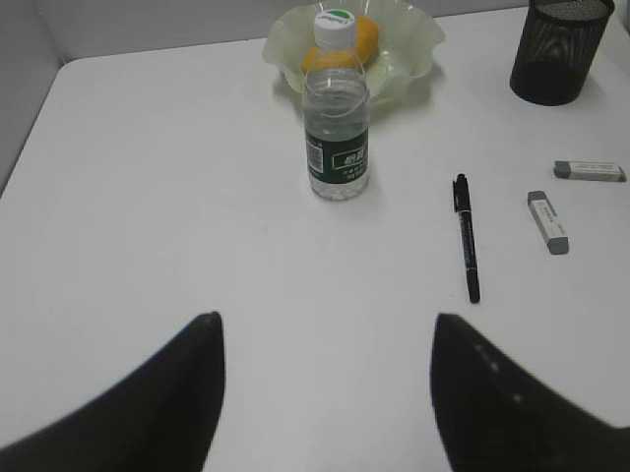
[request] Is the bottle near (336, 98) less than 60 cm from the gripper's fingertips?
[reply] Yes.
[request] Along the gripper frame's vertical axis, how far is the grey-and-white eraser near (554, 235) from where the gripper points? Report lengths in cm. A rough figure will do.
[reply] The up/down offset of the grey-and-white eraser near (554, 235) from the tool axis, in the gripper's frame, is 9 cm down.
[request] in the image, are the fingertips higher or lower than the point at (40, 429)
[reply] In the image, the fingertips appear higher than the point at (40, 429).
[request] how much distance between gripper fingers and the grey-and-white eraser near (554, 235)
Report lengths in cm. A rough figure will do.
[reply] From the end effector fingertips to the grey-and-white eraser near (554, 235) it is 36 cm.
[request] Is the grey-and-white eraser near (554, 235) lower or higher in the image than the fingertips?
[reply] In the image, the grey-and-white eraser near (554, 235) appears higher than the fingertips.
